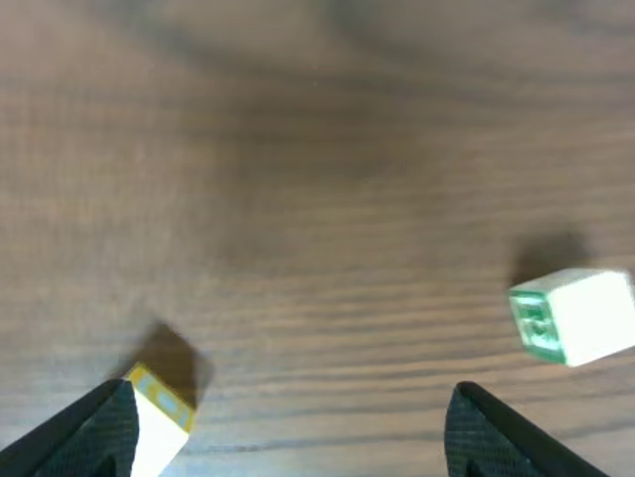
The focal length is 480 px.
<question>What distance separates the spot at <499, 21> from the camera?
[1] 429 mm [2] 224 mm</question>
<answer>[2] 224 mm</answer>
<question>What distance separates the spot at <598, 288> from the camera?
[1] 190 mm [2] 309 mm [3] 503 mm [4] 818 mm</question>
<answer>[1] 190 mm</answer>
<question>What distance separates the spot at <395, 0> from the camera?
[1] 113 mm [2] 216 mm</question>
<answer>[2] 216 mm</answer>
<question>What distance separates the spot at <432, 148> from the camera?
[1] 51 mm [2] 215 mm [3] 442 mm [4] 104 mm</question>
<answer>[2] 215 mm</answer>
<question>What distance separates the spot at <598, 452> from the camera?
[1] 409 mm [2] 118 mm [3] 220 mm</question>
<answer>[3] 220 mm</answer>
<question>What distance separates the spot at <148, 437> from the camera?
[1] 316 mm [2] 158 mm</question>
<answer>[2] 158 mm</answer>
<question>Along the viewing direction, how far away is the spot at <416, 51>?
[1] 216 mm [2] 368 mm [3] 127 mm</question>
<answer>[1] 216 mm</answer>
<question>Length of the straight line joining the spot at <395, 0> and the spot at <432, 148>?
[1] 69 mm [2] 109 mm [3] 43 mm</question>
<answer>[1] 69 mm</answer>
